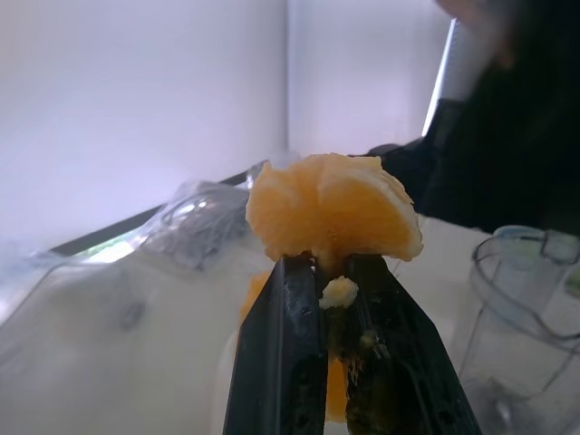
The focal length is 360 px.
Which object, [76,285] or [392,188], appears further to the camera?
[76,285]

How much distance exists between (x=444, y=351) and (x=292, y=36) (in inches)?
45.26

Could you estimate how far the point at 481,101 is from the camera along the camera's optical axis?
83.0 centimetres

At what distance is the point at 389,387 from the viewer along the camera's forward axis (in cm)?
6.1

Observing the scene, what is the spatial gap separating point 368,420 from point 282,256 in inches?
1.49

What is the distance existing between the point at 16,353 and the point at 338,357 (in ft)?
1.388

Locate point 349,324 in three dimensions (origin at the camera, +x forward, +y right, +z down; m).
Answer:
(0.071, 0.012, 0.021)

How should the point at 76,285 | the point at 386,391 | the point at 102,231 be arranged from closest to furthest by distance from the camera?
the point at 386,391, the point at 76,285, the point at 102,231

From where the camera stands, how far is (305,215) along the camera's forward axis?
83 mm

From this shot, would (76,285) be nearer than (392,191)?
No

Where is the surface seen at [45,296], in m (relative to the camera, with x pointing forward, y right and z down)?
(0.412, -0.282, 0.091)

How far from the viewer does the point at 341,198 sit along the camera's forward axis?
0.080 meters

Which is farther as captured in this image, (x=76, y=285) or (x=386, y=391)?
(x=76, y=285)

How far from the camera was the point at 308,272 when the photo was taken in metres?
0.076

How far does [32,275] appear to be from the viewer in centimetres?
42.6

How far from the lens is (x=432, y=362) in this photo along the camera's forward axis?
0.198ft

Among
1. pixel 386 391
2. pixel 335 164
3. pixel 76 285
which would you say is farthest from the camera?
pixel 76 285

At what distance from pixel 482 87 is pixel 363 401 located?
37.29 inches

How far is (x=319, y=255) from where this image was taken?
0.274ft

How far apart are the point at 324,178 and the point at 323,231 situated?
0.48 inches

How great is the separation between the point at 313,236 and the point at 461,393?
42 millimetres

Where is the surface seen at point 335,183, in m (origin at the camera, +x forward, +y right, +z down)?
(0.080, 0.010, -0.008)

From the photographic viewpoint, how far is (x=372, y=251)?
8.2 cm
